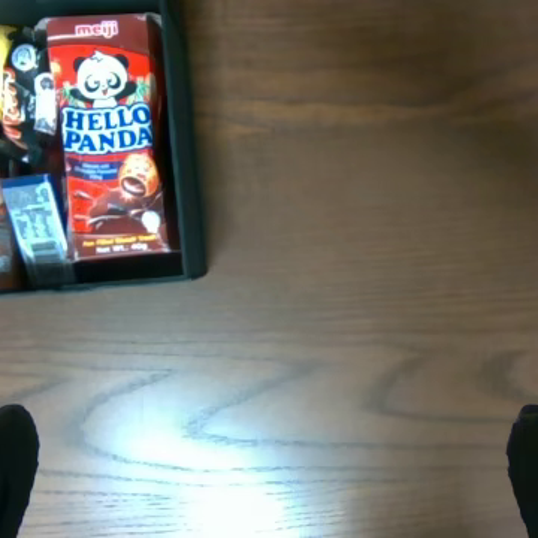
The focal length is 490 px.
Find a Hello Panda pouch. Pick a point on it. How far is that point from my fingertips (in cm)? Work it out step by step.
Where the fingertips would meet: at (269, 444), depth ≈ 9.5 cm
Hello Panda pouch: at (103, 45), depth ≈ 27.8 cm
Ahead = object depth - fingertip depth = 27.8 - 9.5 = 18.3 cm
Right of the fingertips ≈ -9.6 cm
Down from the fingertips ≈ -16.2 cm
Straight-line distance = √(ahead² + right² + down²) = √(18.3² + (-9.6)² + (-16.2)²) = 26.3 cm
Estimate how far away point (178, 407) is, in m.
0.374
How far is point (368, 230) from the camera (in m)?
0.374
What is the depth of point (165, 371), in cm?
37.3
